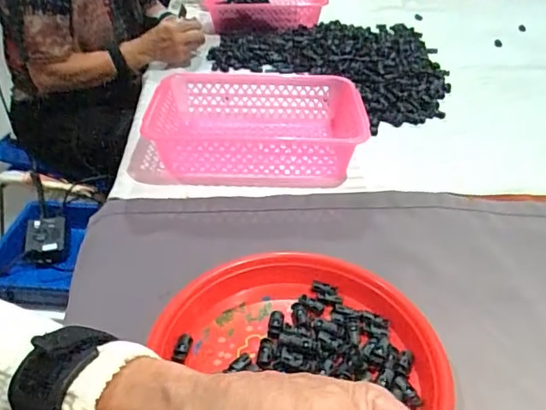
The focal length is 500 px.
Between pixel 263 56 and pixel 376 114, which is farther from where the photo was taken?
pixel 263 56

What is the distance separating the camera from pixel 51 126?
106.2cm

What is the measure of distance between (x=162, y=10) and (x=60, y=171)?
48.3 centimetres

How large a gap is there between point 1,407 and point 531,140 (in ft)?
2.713

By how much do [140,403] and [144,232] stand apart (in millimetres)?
427

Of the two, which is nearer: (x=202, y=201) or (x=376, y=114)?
(x=202, y=201)

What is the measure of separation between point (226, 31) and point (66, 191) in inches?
22.22

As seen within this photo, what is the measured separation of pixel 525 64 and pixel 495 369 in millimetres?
808

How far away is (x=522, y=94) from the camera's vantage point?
934mm

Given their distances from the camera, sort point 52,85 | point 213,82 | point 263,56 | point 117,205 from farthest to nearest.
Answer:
point 263,56 → point 52,85 → point 213,82 → point 117,205

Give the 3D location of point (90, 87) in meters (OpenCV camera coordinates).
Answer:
(-0.369, -0.238, 0.988)

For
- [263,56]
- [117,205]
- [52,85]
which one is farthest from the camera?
[263,56]

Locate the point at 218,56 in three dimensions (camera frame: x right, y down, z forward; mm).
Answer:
(-122, -329, 1085)

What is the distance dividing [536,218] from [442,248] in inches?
5.63

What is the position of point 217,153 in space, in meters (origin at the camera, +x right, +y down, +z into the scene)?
(-0.076, -0.071, 0.669)

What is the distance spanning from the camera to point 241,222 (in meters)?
0.628

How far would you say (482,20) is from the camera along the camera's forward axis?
1.283m

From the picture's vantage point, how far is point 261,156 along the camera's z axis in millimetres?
672

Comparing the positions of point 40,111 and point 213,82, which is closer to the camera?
point 213,82

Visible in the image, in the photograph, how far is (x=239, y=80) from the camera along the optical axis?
80.9 cm

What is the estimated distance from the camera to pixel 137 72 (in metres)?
1.063

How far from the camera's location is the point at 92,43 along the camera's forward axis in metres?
1.010

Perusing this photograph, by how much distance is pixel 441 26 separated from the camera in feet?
4.093
